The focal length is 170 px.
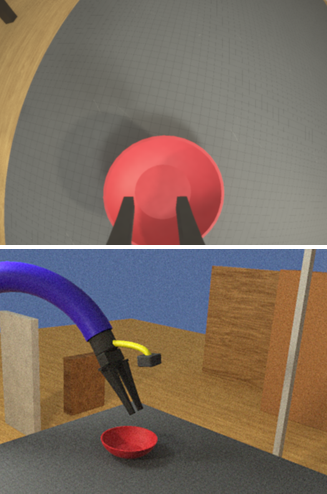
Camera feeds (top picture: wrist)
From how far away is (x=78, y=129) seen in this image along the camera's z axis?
20.9 cm

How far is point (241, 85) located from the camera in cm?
24.2

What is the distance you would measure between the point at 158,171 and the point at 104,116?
0.100 meters

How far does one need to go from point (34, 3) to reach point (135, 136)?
89.54 inches

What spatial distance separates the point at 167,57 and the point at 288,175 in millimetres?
268

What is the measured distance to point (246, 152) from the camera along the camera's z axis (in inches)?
8.53

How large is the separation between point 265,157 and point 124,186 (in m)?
0.201

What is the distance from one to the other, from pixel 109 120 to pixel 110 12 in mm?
217

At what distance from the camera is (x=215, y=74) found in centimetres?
24.2

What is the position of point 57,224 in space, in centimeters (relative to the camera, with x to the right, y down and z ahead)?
(-14.8, 14.1, 17.3)

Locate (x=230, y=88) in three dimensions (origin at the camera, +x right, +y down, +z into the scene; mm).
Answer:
(99, -52, 238)

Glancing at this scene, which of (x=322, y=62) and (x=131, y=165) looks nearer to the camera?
(x=131, y=165)

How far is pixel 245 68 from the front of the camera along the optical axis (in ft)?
0.823

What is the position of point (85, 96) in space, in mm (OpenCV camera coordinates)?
(-109, -39, 220)

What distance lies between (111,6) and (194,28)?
0.165 meters

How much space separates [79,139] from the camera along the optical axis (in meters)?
0.205

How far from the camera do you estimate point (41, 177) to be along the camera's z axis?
188 millimetres

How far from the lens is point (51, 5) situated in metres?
1.189

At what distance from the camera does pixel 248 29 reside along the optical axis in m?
0.278
